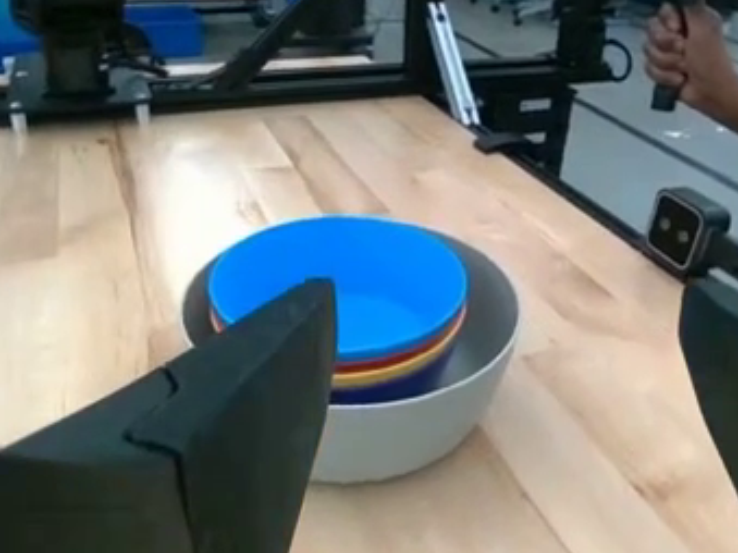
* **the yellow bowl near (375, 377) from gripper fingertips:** 18.5cm.
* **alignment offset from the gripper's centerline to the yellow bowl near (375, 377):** Left by 4.0cm, down by 11.0cm.
